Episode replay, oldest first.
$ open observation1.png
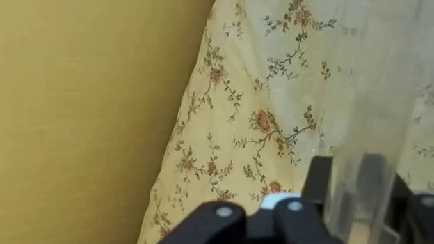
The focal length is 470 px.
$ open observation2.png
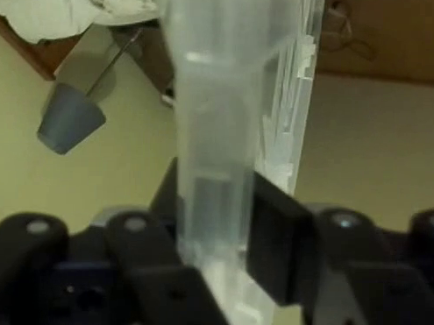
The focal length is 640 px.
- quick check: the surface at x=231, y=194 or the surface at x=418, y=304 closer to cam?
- The surface at x=418, y=304.
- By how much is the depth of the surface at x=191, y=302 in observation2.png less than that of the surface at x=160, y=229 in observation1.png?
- 89.2 centimeters.
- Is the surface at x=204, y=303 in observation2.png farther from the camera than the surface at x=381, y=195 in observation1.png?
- Nope.
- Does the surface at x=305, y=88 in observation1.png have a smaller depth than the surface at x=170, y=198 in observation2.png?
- Nope.
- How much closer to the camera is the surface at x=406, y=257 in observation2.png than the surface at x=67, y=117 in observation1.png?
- 86.8 centimeters.
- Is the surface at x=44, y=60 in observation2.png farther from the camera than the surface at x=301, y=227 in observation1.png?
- Yep.
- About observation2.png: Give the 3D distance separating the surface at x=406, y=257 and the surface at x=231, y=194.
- ~3.4 centimeters.
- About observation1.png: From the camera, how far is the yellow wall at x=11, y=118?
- ~92.2 centimeters.
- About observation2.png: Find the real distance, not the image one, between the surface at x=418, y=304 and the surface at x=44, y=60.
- ~223.9 centimeters.
